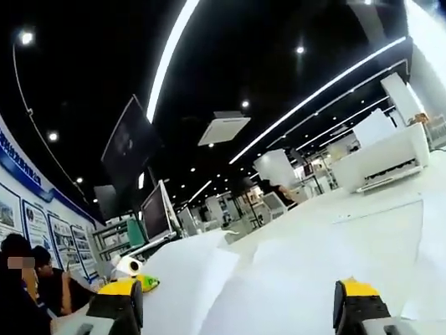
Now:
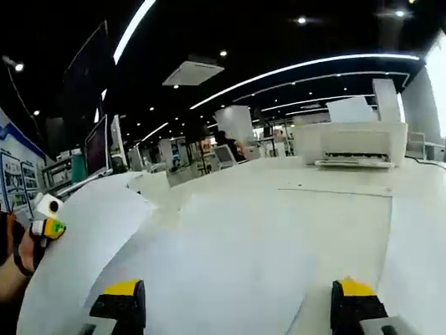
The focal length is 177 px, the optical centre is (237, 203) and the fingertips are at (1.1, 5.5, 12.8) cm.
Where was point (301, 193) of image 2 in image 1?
[351, 223]
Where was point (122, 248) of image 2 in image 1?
[218, 297]
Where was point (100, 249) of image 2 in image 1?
[198, 299]
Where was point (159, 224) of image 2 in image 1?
[240, 272]
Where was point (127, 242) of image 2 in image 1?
[221, 291]
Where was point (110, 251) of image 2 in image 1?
[208, 300]
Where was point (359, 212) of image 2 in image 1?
[398, 222]
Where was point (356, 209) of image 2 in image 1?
[396, 221]
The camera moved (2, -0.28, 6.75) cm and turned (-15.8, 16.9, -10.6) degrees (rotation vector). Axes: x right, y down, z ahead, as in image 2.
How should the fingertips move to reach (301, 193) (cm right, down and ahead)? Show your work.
Match in image 1: (351, 223)
Lens distortion: too large to triangulate
Estimated depth ≈ 32.7 cm
Right of the camera ≈ 12.4 cm
Down from the camera ≈ -1.8 cm
Offset = (right, down, depth) - fingertips = (12.4, -1.8, 32.7) - (1.1, 5.5, 12.8) = (11.3, -7.3, 19.9) cm
Is that point where the fingertips would close? no
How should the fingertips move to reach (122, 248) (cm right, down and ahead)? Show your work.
Match in image 1: (218, 297)
Lens distortion: too large to triangulate
Estimated depth ≈ 23.7 cm
Right of the camera ≈ -18.8 cm
Down from the camera ≈ 7.3 cm
Offset = (right, down, depth) - fingertips = (-18.8, 7.3, 23.7) - (1.1, 5.5, 12.8) = (-19.9, 1.8, 10.9) cm
Is that point where the fingertips would close? no
